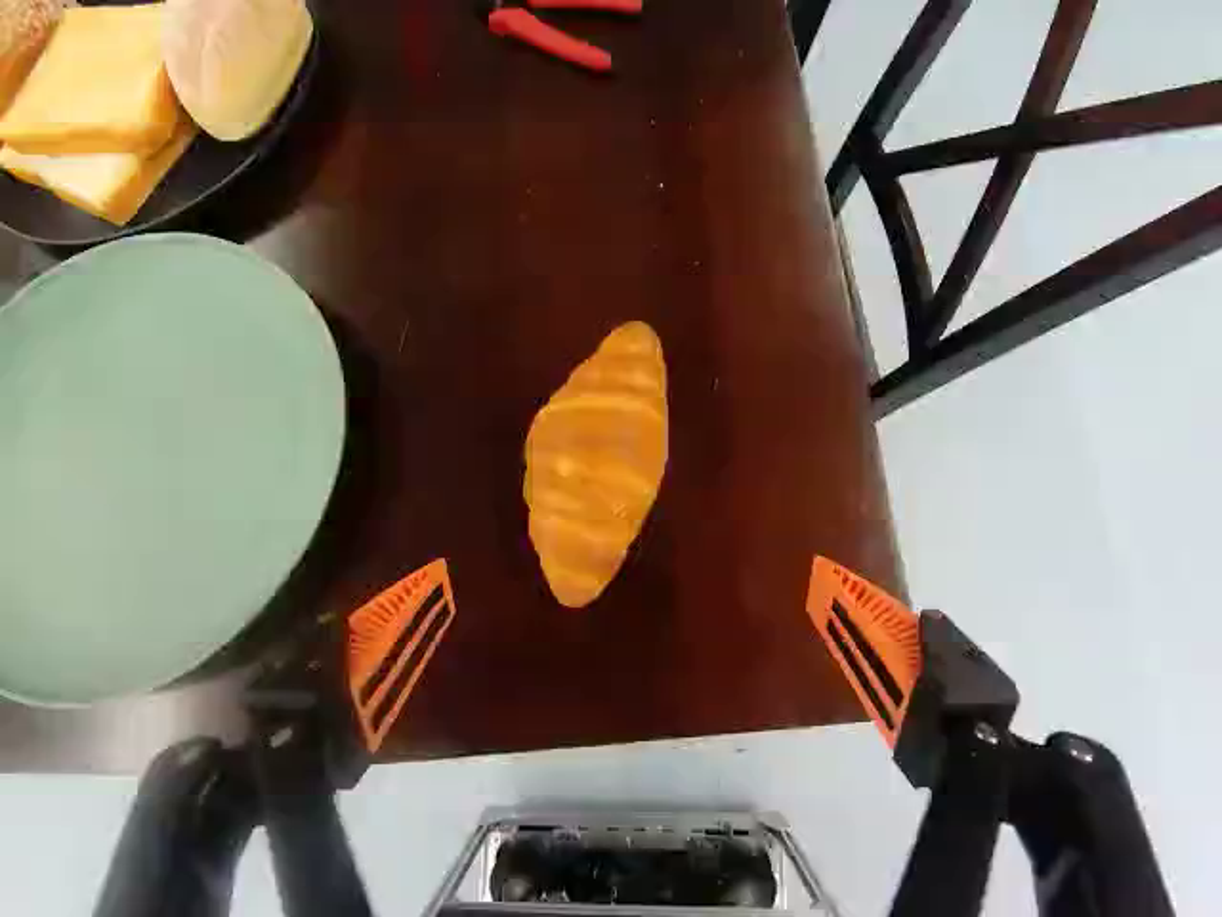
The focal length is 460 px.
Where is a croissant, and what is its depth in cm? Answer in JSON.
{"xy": [594, 465], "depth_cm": 19.7}
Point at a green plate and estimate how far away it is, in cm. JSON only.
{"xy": [151, 461], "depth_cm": 23.1}
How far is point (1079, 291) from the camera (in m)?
0.332
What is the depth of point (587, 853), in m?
0.797
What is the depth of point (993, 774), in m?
0.095
